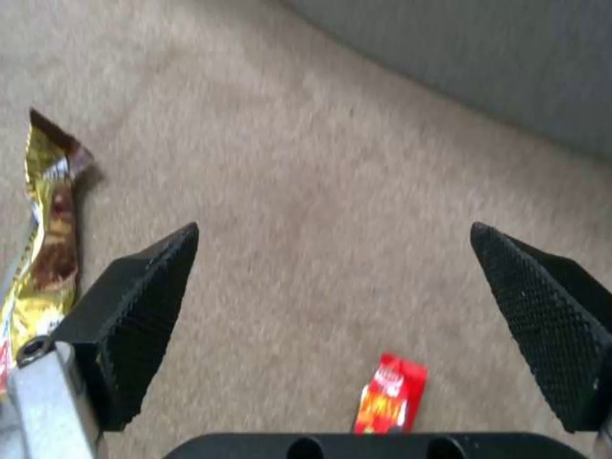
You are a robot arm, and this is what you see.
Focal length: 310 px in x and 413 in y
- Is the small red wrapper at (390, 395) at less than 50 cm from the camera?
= yes
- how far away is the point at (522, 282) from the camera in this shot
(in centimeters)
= 9.3
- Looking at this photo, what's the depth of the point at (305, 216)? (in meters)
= 0.286
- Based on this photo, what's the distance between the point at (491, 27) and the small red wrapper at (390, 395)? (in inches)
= 10.6
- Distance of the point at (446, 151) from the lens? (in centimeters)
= 31.6
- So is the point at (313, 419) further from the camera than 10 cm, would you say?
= yes
